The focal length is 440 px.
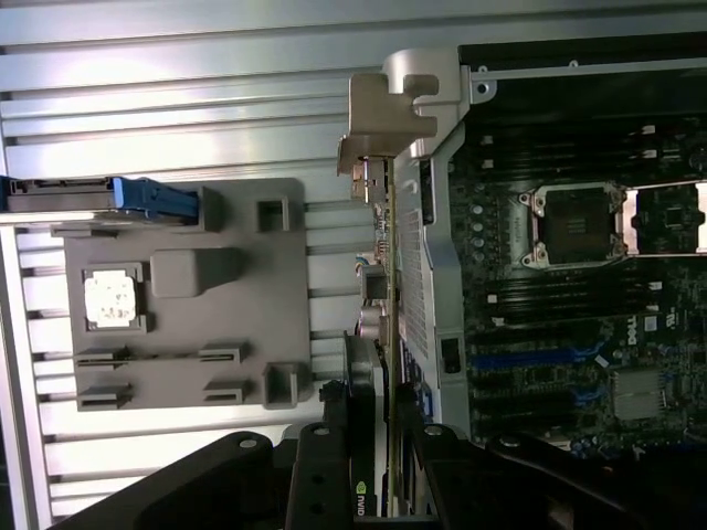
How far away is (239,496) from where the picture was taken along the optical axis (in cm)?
9.5

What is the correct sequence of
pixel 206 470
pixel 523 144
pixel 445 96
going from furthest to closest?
pixel 523 144
pixel 445 96
pixel 206 470

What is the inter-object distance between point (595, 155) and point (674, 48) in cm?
15.5

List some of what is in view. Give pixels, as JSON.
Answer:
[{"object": "card", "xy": [381, 277]}]

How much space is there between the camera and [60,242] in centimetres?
39.8

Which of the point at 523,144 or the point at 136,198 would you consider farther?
the point at 523,144

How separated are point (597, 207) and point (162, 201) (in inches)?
14.14

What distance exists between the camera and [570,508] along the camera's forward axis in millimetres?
88

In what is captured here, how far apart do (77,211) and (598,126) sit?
1.344 ft

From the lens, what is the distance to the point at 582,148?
15.10 inches

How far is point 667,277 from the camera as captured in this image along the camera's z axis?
0.396 meters

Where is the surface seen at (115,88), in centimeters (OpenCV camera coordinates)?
(-21.6, -16.6, 39.2)

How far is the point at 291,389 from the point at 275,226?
0.142 meters

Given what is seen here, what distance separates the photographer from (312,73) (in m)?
0.393

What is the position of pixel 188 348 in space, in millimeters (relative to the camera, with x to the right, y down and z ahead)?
(-151, 72, 401)

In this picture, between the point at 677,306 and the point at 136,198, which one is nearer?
the point at 136,198

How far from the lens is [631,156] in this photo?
0.383 meters

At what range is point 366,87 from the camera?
13.0 centimetres
